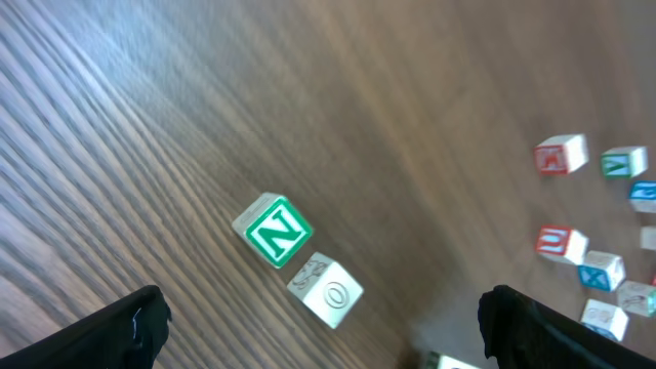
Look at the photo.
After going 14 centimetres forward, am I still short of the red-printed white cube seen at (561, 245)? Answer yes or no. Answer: Yes.
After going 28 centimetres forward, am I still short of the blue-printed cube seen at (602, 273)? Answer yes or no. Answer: No.
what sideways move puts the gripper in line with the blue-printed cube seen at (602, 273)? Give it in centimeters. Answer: 30.3 centimetres right.
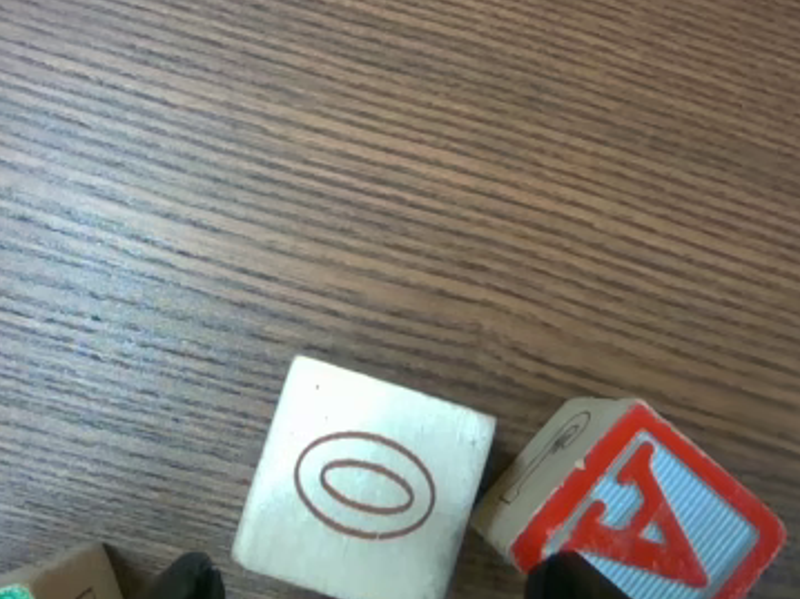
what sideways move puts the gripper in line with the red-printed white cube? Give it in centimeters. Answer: 3.3 centimetres right.
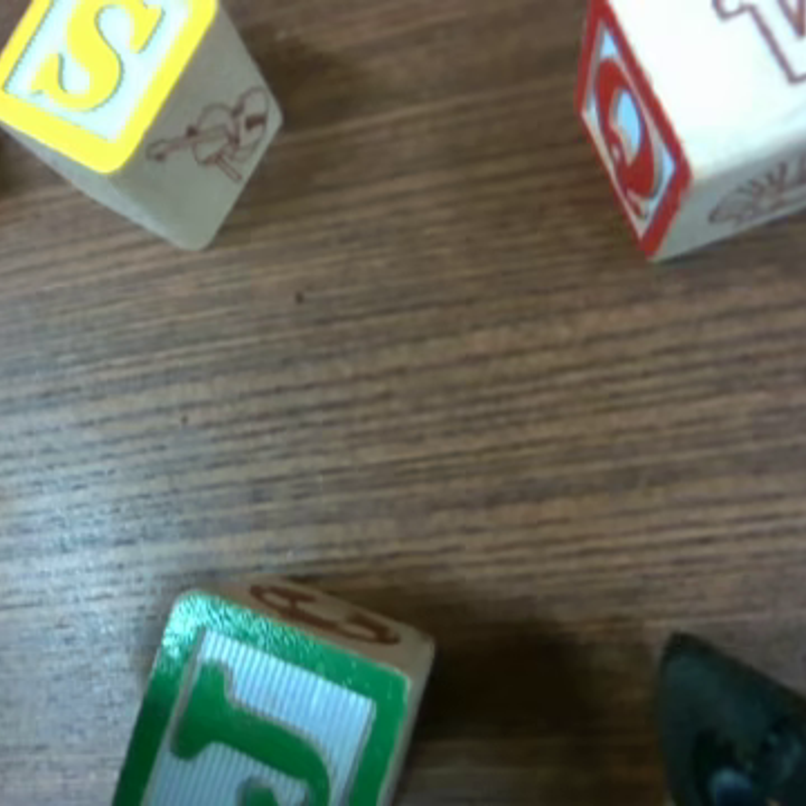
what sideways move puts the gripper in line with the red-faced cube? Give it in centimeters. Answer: 4.9 centimetres right.
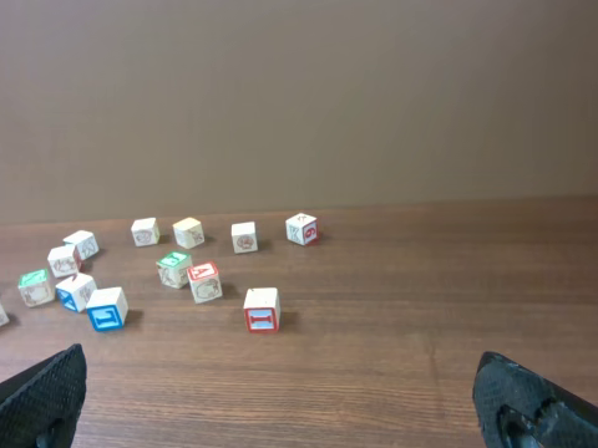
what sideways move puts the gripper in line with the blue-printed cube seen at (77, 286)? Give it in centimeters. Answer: 22.3 centimetres left.
